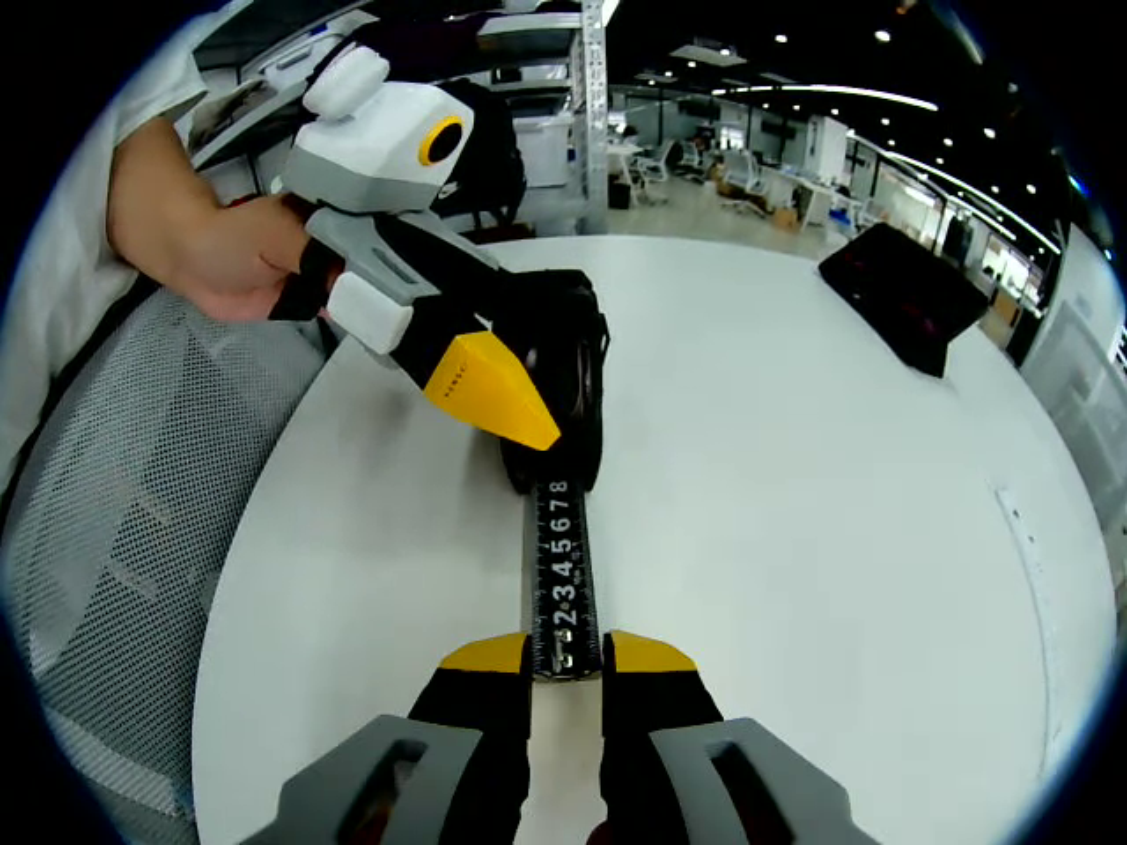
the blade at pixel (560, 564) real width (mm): 19
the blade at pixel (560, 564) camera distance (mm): 126
